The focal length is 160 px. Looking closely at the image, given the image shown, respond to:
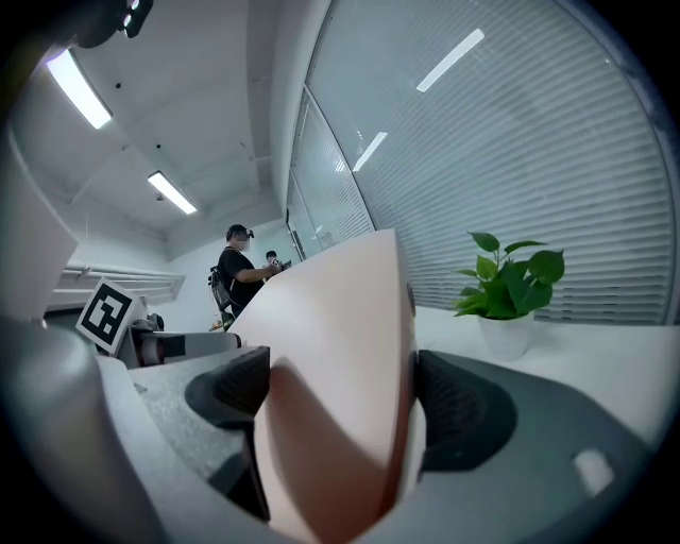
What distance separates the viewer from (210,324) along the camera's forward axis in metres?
3.082

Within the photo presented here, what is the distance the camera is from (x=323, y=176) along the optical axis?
119.7 centimetres

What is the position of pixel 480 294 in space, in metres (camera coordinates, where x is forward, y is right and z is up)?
(0.203, 0.220, -0.038)

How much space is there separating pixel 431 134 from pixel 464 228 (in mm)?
338

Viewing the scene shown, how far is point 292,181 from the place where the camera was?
2.021 meters

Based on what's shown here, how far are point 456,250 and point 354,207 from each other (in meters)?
0.672

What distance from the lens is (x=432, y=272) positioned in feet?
2.086

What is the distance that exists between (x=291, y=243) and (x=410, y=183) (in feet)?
12.002

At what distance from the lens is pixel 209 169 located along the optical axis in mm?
2221

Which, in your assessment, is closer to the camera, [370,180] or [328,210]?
[370,180]

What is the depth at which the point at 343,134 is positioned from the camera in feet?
2.507

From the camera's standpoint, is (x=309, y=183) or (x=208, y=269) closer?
(x=309, y=183)

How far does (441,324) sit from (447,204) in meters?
0.396

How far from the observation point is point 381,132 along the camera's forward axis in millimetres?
557

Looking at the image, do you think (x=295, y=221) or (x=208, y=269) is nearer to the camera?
(x=295, y=221)

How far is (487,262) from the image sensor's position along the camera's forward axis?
235mm

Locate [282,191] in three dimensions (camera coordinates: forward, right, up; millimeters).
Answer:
(2864, -1148, 1556)
